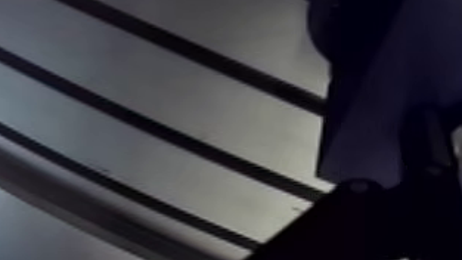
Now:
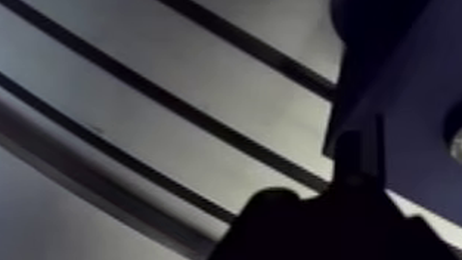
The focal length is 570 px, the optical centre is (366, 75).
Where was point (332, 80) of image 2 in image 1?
[323, 96]
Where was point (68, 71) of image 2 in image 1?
[70, 118]
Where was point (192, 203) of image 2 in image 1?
[208, 231]
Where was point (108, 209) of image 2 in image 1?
[127, 246]
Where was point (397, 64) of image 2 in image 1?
[369, 74]
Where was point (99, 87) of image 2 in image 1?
[102, 130]
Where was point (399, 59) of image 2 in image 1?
[370, 70]
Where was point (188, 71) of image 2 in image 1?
[183, 104]
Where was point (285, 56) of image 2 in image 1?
[275, 78]
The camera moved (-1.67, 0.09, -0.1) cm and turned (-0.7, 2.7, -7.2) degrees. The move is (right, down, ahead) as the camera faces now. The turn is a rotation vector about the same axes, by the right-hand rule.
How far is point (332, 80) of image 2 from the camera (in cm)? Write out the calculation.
In image 1: (323, 96)
Lens distortion: small
Corrected for the turn = (323, 96) rotated by (0.7, -2.7, 7.2) degrees = (294, 82)
Disparity in x = 294 - 332 = -38 px
Pixels from centre = 294 - 366 = -72 px
Depth = (focal length * move right - pixels from centre * move ahead) / disparity = (570 * (-1.67) - (-72) * (-0.1)) / (-38) = (-951.9 - 7.2) / (-38) = -959.1 / (-38) = 25.2 cm
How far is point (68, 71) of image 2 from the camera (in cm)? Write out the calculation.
In image 1: (70, 118)
Lens distortion: too large to triangulate
Estimated depth ≈ 26.6 cm
